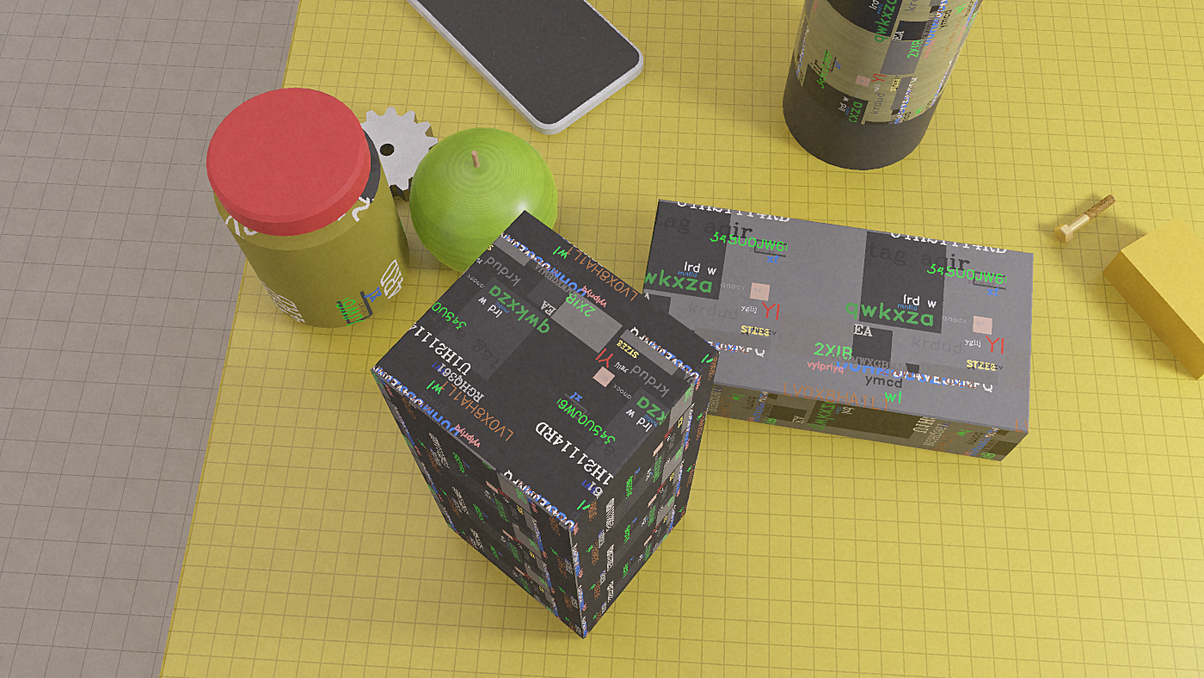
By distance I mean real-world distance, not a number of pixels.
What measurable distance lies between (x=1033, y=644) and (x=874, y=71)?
25.8 cm

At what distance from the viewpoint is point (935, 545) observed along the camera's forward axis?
515mm

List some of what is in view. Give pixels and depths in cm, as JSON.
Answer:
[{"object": "jar", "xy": [309, 206], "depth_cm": 46.8}]

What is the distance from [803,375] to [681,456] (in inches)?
4.35

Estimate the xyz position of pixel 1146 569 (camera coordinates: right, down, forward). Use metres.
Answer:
(0.238, 0.101, 0.510)

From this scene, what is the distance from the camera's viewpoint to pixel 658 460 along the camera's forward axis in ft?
1.25

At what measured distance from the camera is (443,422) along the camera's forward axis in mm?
344

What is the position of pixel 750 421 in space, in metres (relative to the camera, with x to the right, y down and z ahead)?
(0.068, 0.038, 0.538)

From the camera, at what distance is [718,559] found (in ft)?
1.69

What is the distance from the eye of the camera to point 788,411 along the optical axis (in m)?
0.52

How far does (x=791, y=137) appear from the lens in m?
0.60

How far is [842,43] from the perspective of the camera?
51.6cm

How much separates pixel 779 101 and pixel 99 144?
1.05 meters

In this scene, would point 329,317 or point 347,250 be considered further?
point 329,317

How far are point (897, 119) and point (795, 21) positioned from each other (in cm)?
10.9

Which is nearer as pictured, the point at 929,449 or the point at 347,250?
the point at 347,250

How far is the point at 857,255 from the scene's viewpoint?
0.53 m

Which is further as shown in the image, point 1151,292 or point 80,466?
point 80,466
